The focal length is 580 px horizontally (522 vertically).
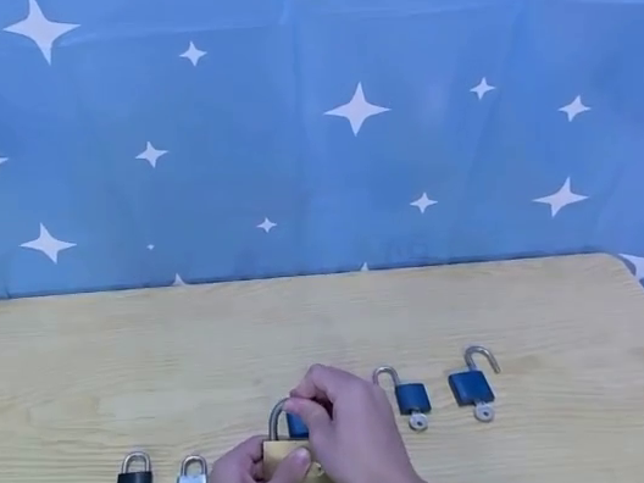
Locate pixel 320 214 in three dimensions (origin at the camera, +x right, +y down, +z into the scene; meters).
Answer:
(-0.003, -0.035, 0.674)

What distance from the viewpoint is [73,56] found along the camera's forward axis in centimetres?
48.6

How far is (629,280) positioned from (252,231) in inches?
18.49

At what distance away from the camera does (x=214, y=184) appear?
2.023ft

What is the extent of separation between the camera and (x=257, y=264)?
71.5 cm

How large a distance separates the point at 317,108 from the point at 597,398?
0.43m

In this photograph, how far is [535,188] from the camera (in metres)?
0.69

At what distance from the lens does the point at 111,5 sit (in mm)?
462

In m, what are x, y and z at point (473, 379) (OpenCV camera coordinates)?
(0.159, 0.161, 0.626)

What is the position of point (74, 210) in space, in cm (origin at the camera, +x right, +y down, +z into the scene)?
(-27.2, -3.8, 61.2)

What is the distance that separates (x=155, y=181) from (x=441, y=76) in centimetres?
31.4

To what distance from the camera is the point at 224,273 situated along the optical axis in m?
0.72

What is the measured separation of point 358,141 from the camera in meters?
0.61

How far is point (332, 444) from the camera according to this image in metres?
0.44

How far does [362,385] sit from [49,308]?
431 millimetres

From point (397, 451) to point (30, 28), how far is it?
0.48m

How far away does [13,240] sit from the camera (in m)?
0.62

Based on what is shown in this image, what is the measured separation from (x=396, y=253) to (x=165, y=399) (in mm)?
338
